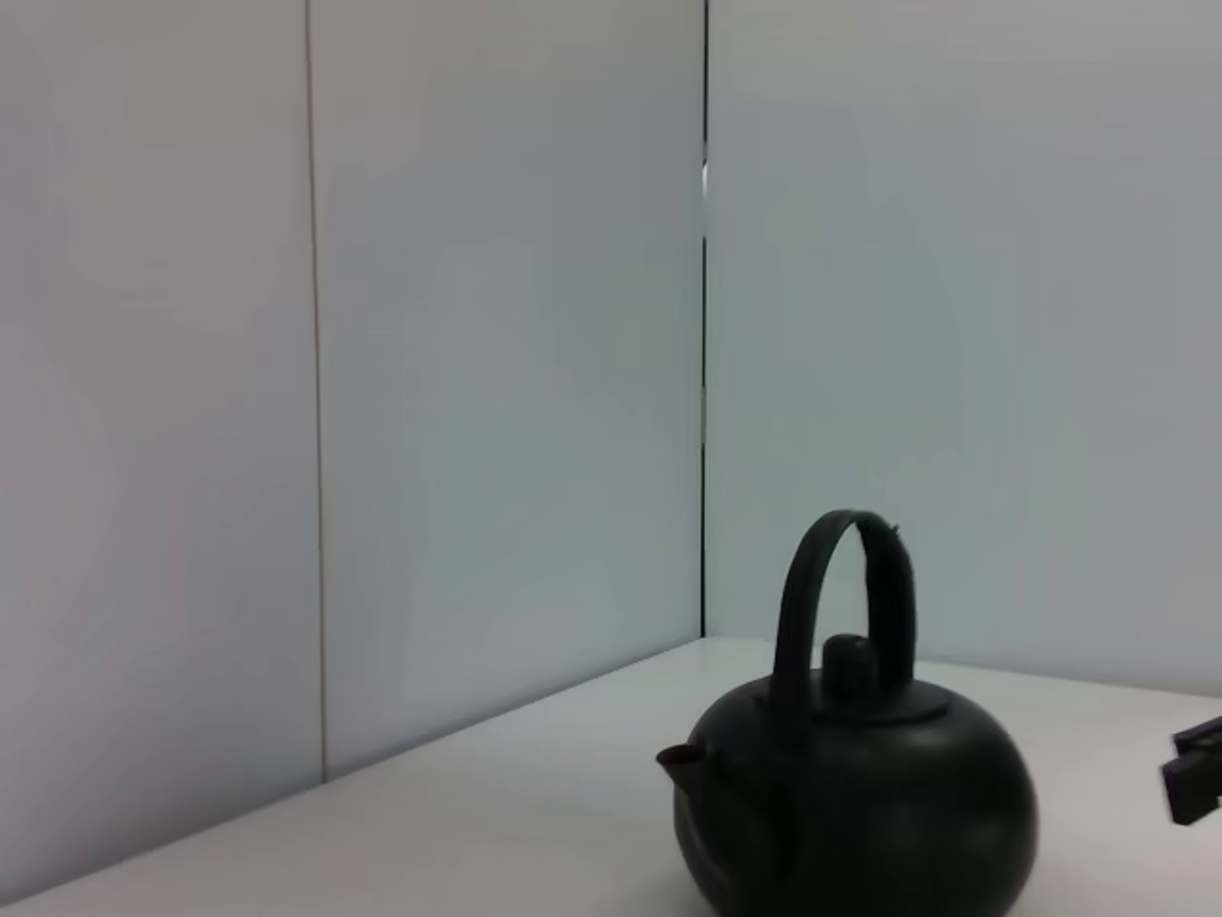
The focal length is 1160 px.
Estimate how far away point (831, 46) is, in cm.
87.7
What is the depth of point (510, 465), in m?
0.75
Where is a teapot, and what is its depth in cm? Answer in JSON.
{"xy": [846, 788], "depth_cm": 39.8}
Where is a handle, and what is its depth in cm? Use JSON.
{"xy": [888, 568], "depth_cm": 46.9}
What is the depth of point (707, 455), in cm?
95.6
